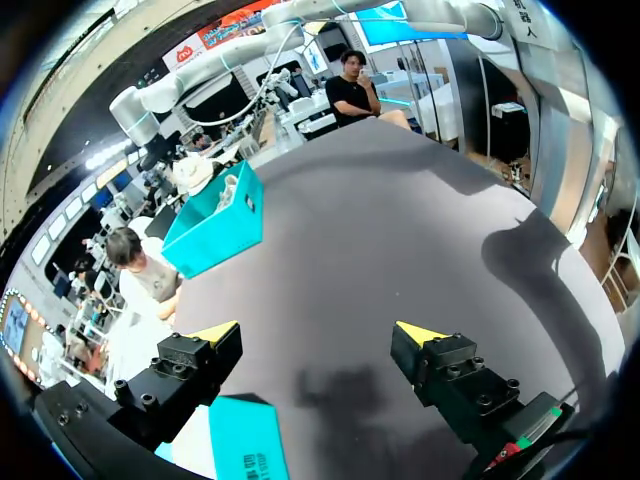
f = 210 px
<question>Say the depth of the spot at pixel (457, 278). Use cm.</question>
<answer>28.7 centimetres from the camera.</answer>
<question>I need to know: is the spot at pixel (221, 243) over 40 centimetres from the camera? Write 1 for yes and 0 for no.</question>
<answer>1</answer>
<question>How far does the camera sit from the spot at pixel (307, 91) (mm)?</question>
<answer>Roughly 2869 millimetres from the viewpoint.</answer>
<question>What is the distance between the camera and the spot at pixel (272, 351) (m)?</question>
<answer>I'd estimate 0.332 metres.</answer>
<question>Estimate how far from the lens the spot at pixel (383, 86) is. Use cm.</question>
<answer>The spot at pixel (383, 86) sits about 170.9 centimetres away.</answer>
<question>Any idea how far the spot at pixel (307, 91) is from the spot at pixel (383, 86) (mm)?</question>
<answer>Around 1700 millimetres.</answer>
